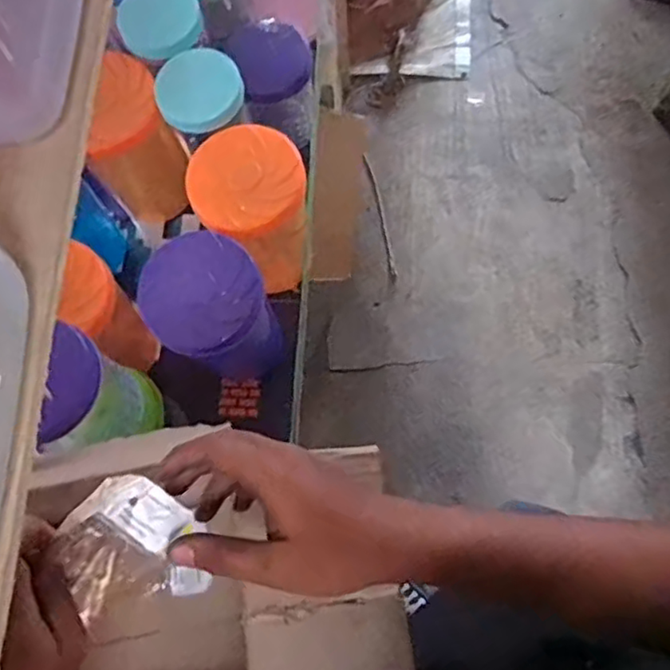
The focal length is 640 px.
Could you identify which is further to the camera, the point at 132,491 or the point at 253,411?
the point at 253,411

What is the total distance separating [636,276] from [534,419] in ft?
1.363

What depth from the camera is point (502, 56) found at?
165.1 centimetres

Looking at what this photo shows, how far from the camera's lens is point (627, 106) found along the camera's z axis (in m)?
1.555

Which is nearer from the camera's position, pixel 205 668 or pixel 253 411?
pixel 205 668

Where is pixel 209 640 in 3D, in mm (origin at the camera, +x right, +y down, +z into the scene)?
(-111, 269, 566)

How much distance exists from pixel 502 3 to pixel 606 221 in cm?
65.2

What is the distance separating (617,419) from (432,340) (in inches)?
16.91

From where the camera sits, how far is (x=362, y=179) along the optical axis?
1.555 metres

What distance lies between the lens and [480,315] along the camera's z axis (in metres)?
1.461

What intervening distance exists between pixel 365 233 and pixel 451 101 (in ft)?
1.327

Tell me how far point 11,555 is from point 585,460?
1.373 meters

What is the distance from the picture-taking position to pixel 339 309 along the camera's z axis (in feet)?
4.788

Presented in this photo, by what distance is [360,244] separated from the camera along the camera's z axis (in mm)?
1523

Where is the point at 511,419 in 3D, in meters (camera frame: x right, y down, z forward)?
(0.390, 0.186, 1.415)

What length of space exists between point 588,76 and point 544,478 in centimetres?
100.8

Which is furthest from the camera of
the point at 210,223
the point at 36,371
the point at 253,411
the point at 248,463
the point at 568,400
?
the point at 568,400

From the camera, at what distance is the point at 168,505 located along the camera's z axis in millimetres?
369

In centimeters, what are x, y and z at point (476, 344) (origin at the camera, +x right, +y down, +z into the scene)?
(32.2, 2.3, 145.6)

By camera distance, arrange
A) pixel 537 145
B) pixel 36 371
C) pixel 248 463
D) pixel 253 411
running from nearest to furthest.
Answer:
pixel 36 371, pixel 248 463, pixel 253 411, pixel 537 145

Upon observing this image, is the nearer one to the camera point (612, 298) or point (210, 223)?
point (210, 223)

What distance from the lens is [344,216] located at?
154.6cm

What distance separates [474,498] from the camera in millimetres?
1397
